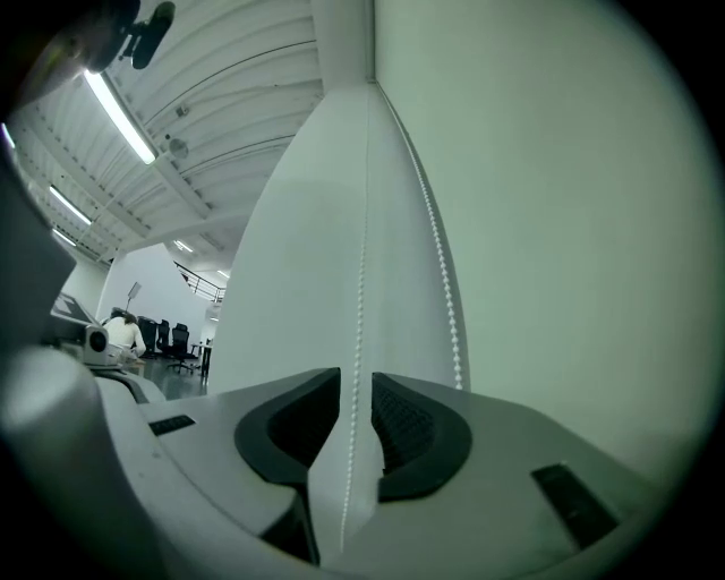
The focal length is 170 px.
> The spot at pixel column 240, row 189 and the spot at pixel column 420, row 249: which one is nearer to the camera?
I'd say the spot at pixel column 420, row 249.
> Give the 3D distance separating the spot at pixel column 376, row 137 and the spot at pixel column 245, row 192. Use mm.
About 1958 mm apart.
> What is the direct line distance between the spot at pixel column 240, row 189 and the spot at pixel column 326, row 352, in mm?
About 2167 mm.
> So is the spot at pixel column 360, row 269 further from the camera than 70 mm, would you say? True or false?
True.
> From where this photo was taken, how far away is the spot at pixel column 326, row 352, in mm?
139 mm.
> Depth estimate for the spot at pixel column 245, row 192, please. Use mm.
It's 1525 mm away.
